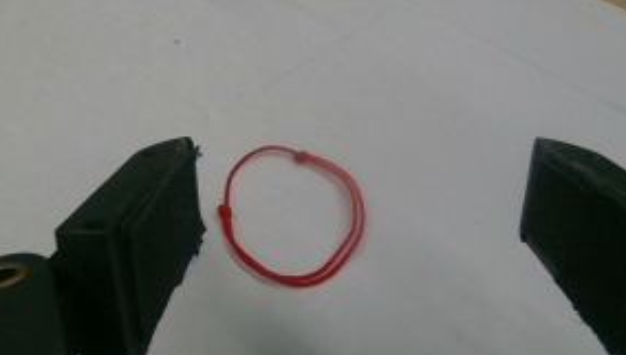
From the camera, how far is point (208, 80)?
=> 19.7 centimetres
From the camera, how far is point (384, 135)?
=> 19.6 centimetres
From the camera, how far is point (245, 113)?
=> 18.8 centimetres
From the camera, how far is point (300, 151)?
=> 17.8 centimetres
